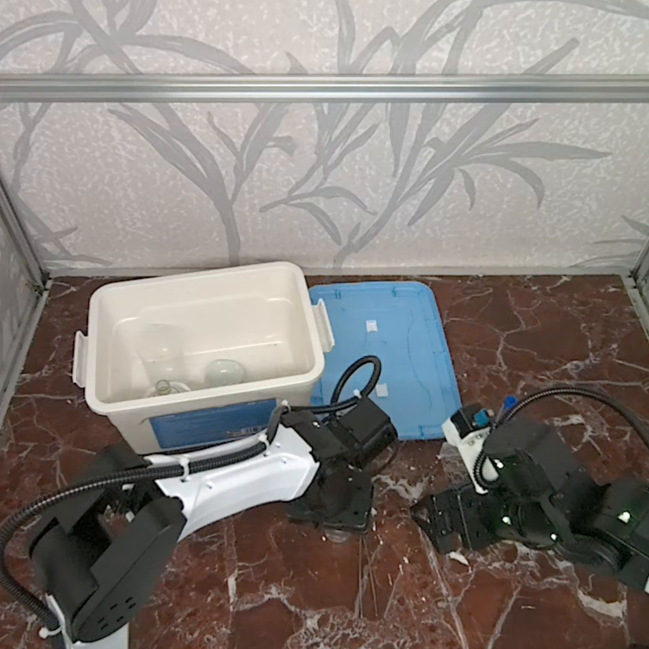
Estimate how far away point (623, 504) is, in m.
0.541
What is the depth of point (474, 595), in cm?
85.6
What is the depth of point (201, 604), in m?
0.847
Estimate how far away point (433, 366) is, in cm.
109.3
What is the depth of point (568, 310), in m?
1.185
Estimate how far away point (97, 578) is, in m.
0.468
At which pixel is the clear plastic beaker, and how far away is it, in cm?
(158, 349), 101.8 cm
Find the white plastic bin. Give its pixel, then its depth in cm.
(195, 357), 112.7 cm
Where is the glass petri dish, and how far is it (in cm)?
(225, 372), 106.9 cm
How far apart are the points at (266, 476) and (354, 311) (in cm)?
63.4
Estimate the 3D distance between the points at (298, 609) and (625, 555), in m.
0.460
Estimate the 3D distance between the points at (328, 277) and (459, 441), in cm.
59.5
